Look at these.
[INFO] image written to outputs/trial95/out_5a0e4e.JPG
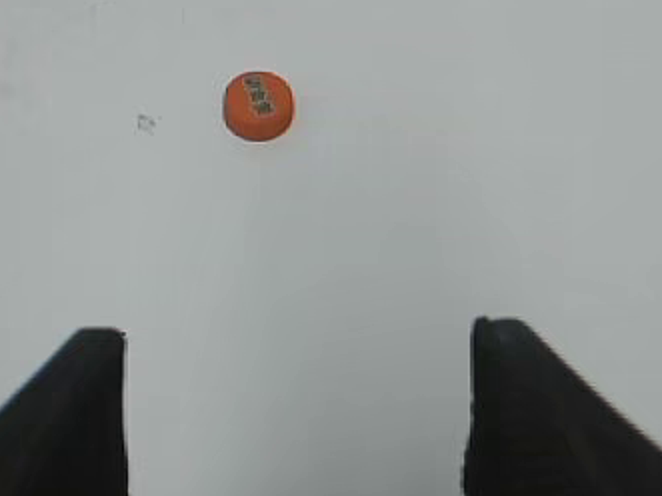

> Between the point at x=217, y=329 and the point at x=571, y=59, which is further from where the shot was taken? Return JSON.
{"result": "point at x=571, y=59"}
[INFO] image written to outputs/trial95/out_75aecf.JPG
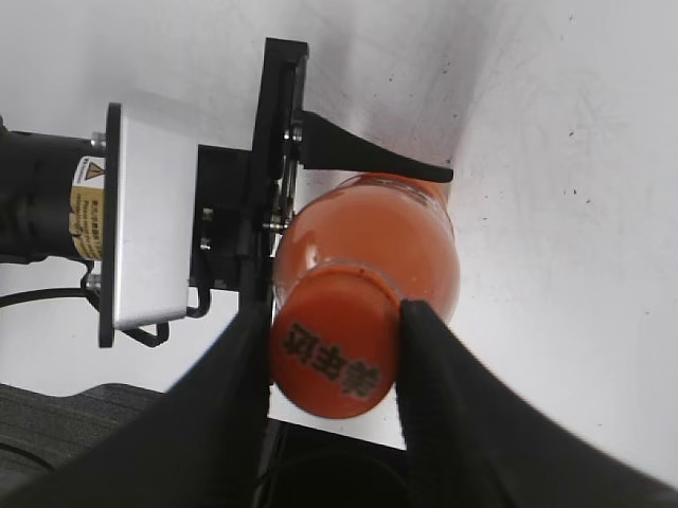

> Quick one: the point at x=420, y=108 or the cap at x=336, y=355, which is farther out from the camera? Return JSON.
{"result": "point at x=420, y=108"}
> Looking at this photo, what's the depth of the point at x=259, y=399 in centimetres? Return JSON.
{"result_cm": 10.0}
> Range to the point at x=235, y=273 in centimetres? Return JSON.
{"result_cm": 21.9}
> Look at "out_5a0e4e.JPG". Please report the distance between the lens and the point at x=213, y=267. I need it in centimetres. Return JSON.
{"result_cm": 36.9}
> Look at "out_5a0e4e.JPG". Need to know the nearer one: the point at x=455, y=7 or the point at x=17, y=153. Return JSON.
{"result": "point at x=17, y=153"}
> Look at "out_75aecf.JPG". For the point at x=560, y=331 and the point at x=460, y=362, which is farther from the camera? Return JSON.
{"result": "point at x=560, y=331"}
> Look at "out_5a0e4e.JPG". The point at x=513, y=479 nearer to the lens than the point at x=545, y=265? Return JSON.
{"result": true}
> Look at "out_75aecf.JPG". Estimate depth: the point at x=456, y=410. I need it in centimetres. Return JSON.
{"result_cm": 7.7}
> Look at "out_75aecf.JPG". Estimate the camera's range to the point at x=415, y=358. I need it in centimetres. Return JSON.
{"result_cm": 9.9}
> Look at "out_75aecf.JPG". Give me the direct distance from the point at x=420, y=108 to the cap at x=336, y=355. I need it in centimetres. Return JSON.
{"result_cm": 25.0}
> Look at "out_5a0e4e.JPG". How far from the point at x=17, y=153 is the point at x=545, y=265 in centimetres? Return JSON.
{"result_cm": 21.2}
